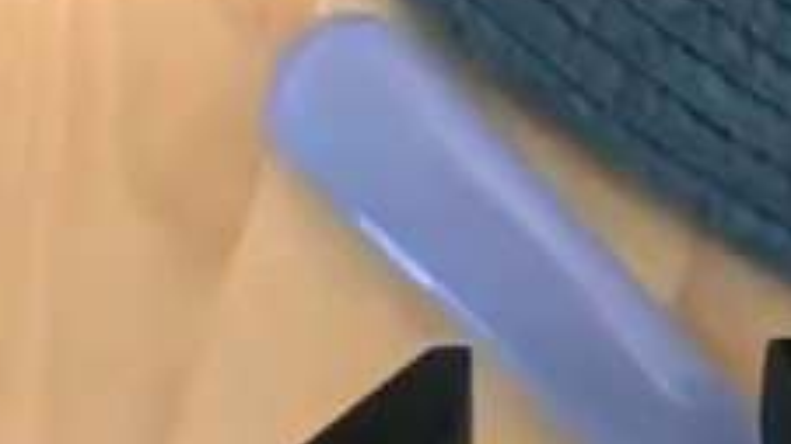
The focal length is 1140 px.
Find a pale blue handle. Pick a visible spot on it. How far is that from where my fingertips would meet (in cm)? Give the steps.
Where the fingertips would meet: pixel (614, 385), depth ≈ 10.9 cm
Pale blue handle: pixel (379, 131), depth ≈ 11.7 cm
Ahead = object depth − fingertip depth = 11.7 − 10.9 = 0.8 cm
Right of the fingertips ≈ -2.3 cm
Down from the fingertips ≈ -2.5 cm
Straight-line distance = √(ahead² + right² + down²) = √(0.8² + (-2.3)² + (-2.5)²) = 3.5 cm
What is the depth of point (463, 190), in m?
0.117
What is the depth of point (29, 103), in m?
0.125
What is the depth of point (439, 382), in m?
0.093
